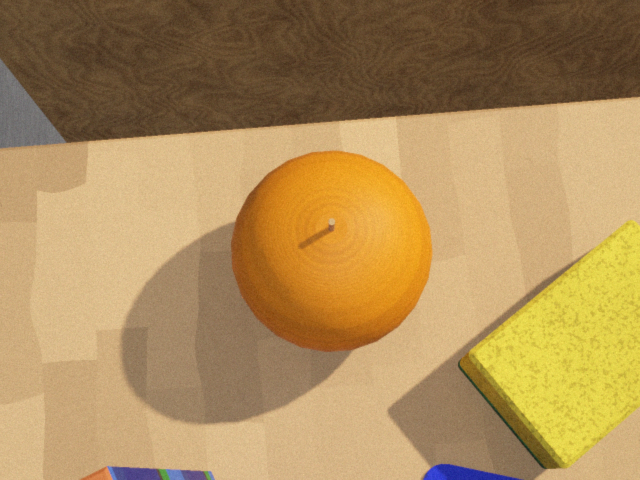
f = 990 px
- How much is the distance from the sponge at pixel (568, 355) to the spot at pixel (370, 340)? Use mm. Just the number.
= 80
- What distance separates the spot at pixel (370, 340) from the camera? Use mm. Just the number.
= 394
- how far between the spot at pixel (16, 454) and the spot at pixel (4, 437)
Use mm. Just the number.
= 9
- What's the camera's distance to the sponge at pixel (568, 355)? Use mm. Just the number.
= 397
- For the log: distance between the spot at pixel (128, 426) and the spot at pixel (413, 287)? Use mm. Just the number.
= 142
- From the viewpoint of this shot, is the spot at pixel (4, 437) under 300 mm away? Yes or no?
= no
- Would you say the spot at pixel (16, 454) sits under 1000 mm away from the camera? Yes or no?
= yes
